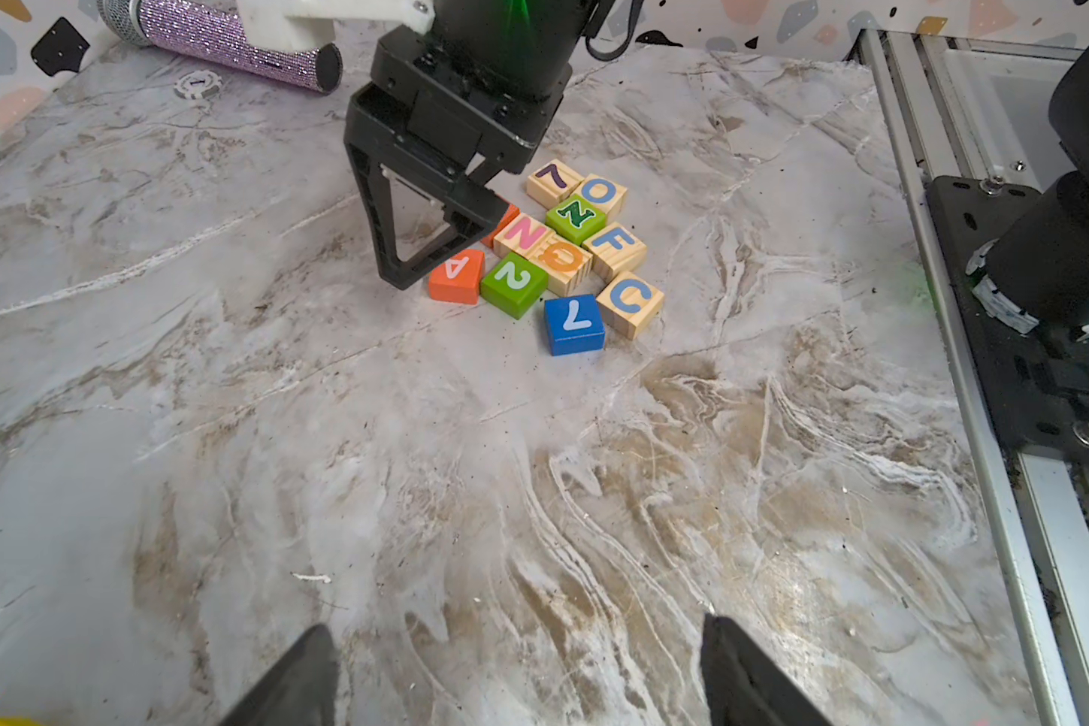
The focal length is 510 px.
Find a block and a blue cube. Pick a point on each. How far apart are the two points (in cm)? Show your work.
Block: at (630, 302), depth ≈ 29.7 cm
Blue cube: at (575, 318), depth ≈ 29.0 cm
Gap in the image plane ≈ 3.5 cm
Depth gap = 29.7 − 29.0 = 0.7 cm
Distance = √(gap in the image plane² + depth gap²) = √(3.5² + 0.7²) = 3.6 cm
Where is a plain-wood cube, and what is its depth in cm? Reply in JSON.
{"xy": [555, 180], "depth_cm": 35.6}
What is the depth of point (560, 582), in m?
0.231
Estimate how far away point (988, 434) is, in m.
0.266
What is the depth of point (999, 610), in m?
0.222
